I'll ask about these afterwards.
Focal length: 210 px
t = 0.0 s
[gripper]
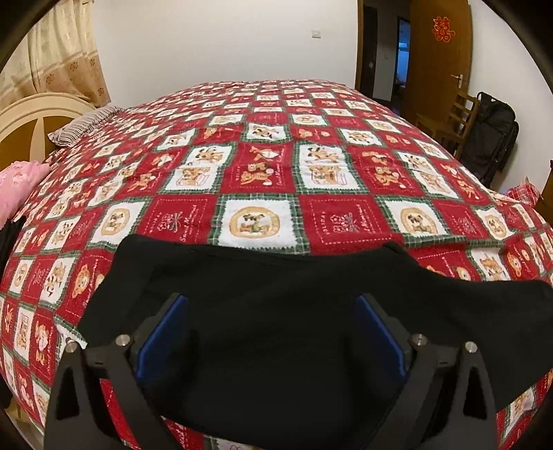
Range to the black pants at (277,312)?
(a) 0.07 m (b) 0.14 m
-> (b) 0.14 m
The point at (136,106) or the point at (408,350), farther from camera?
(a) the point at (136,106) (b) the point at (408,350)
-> (a) the point at (136,106)
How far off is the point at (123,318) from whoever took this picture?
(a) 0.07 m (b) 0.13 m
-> (b) 0.13 m
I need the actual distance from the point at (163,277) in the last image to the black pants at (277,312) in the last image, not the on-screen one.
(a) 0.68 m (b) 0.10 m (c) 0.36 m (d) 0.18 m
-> (b) 0.10 m
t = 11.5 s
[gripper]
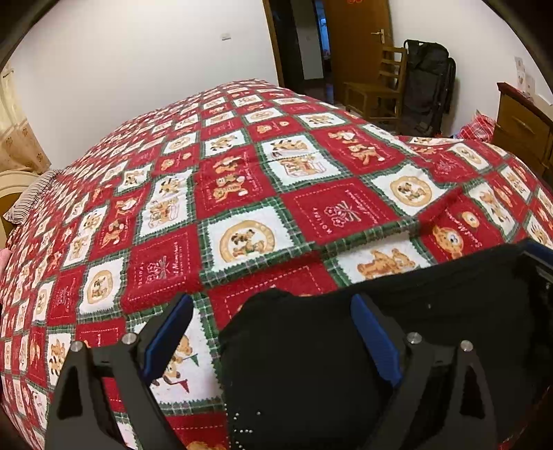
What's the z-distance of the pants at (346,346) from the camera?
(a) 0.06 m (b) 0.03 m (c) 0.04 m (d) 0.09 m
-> (d) 0.09 m
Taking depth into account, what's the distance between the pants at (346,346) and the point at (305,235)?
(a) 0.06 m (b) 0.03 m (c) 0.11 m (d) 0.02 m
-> (c) 0.11 m
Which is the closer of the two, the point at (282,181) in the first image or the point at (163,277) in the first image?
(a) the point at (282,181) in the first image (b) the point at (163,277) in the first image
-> (b) the point at (163,277) in the first image
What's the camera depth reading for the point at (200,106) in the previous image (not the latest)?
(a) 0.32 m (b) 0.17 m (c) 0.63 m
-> (c) 0.63 m
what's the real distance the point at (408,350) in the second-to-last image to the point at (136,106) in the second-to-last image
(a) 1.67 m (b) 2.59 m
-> (a) 1.67 m
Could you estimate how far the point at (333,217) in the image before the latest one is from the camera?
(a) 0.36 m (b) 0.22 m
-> (b) 0.22 m
